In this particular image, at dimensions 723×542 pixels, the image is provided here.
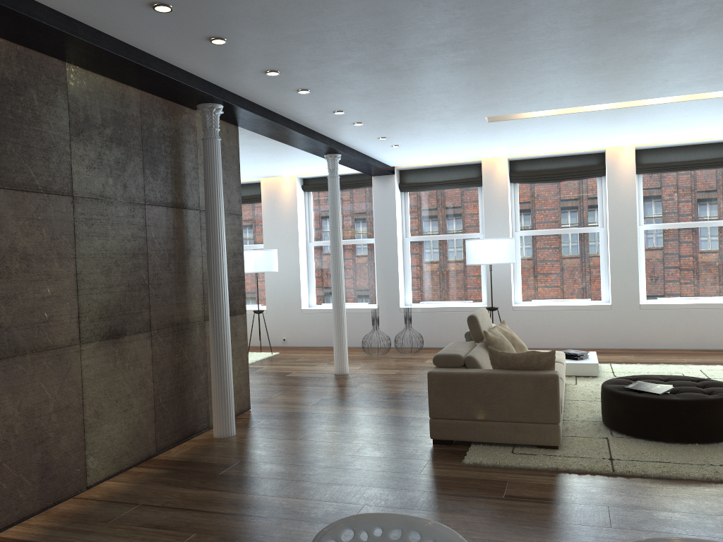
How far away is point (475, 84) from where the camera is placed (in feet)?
18.0

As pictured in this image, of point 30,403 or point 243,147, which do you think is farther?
point 243,147

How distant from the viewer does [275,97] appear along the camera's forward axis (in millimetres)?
5648

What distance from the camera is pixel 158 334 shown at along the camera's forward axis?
5.06m

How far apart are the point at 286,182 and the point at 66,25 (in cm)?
738

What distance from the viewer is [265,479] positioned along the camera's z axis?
4.35m

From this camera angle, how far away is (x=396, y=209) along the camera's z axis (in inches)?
410

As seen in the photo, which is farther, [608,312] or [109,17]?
[608,312]

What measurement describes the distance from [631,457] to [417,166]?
673cm

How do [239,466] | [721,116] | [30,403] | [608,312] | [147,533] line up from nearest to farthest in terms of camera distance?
[147,533], [30,403], [239,466], [721,116], [608,312]

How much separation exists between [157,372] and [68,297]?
1.12 m

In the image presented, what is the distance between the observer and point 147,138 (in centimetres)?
501

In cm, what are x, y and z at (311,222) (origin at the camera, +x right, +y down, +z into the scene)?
(-91, -87, 1130)

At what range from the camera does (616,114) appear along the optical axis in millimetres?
6959

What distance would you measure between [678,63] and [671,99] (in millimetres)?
1519

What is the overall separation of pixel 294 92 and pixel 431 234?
5.47 m

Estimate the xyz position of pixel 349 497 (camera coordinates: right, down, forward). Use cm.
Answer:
(-8, 143, 395)

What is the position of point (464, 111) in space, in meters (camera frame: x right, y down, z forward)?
(1.07, -1.66, 6.50)

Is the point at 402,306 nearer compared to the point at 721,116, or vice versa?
the point at 721,116

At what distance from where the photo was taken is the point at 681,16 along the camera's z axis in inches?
161

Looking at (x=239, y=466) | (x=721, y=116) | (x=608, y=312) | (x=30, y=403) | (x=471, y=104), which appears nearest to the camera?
(x=30, y=403)

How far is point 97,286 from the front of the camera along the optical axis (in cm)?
443

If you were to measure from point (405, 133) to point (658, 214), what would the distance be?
4505mm
